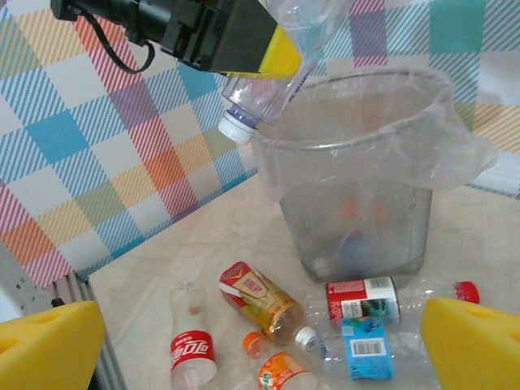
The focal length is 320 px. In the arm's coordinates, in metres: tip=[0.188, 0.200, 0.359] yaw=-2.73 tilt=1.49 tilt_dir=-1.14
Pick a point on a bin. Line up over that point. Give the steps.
Bin: at (357, 218)
Where the gripper would land: below the picture
Gap right in the picture ≈ 0.083 m
Gap up in the picture ≈ 0.267 m
Picture right, in the arm's axes = (cos(yaw), sin(yaw)) = (cos(-2.73), sin(-2.73)) = (-0.916, -0.400)
Picture up, in the arm's axes = (-sin(yaw), cos(yaw)) = (0.400, -0.916)
Move = gap right * picture right + gap up * picture up = 0.083 * (-0.916, -0.400) + 0.267 * (0.400, -0.916) = (0.031, -0.278) m
Goal = tip + move = (0.188, 0.200) + (0.031, -0.278) = (0.219, -0.078) m
Length of the move = sqrt(0.031^2 + (-0.278)^2) = 0.280 m
Already lined up (within 0.02 m)? 0.280 >= 0.02, so no
